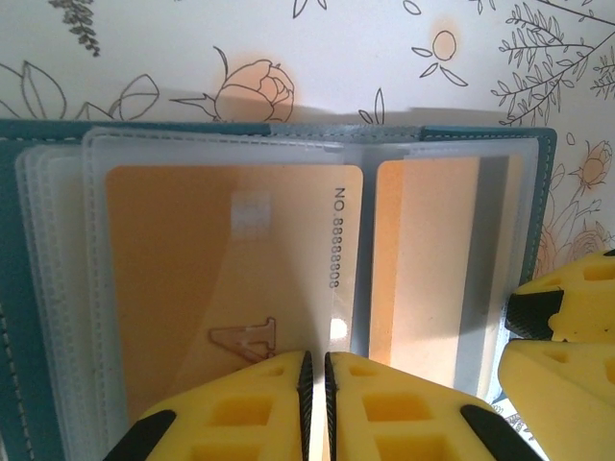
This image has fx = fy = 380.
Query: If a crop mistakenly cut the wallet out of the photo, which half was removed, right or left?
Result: left
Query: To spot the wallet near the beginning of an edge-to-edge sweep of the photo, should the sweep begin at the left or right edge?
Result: left
